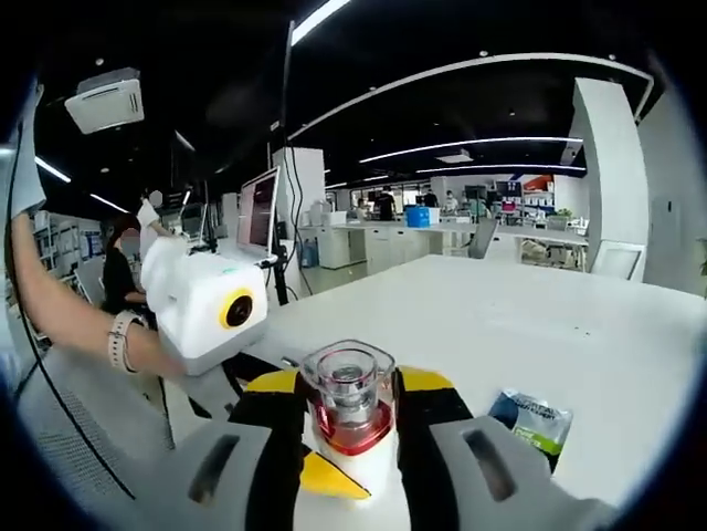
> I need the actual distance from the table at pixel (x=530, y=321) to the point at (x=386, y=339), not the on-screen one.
0.33 metres.
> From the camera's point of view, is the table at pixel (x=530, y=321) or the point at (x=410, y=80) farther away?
The point at (x=410, y=80).
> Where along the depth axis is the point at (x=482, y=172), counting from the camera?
4.75 metres.
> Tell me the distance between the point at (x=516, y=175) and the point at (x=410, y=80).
3.94 metres.
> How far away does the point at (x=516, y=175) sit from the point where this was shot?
4.31 metres.
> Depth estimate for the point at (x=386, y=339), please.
0.42 metres.
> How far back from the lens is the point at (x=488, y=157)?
4.47 metres.
